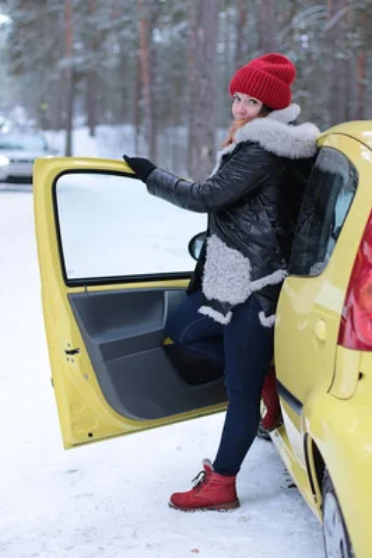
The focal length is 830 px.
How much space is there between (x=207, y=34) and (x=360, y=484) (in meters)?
13.6

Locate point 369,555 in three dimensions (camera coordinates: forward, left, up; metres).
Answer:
(2.34, -0.51, -0.77)

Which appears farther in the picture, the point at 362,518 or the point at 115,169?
the point at 115,169

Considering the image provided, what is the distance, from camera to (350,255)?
8.42ft

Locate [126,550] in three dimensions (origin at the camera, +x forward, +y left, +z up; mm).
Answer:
(3527, 250, -1142)

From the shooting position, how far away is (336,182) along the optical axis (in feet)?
9.68

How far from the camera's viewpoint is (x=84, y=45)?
128 feet

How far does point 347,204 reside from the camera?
2.71 m

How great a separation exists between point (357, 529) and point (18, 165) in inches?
957

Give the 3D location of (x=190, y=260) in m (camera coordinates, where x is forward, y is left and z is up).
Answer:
(11.00, -0.06, 0.24)

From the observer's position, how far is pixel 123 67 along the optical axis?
5042 cm

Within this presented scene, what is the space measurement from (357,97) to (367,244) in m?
30.3

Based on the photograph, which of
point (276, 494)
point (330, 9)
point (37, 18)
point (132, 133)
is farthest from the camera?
point (132, 133)

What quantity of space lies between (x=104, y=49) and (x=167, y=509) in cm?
3467

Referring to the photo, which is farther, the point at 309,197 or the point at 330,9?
the point at 330,9

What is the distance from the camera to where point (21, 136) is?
27009 millimetres

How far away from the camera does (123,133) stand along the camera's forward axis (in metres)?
47.8

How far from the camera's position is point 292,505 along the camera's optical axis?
3.91m

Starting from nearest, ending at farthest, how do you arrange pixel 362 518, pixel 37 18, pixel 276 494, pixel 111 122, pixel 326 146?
pixel 362 518 → pixel 326 146 → pixel 276 494 → pixel 37 18 → pixel 111 122

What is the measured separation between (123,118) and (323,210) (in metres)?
55.9

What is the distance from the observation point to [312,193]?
329 cm

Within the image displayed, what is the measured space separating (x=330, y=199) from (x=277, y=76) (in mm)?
886
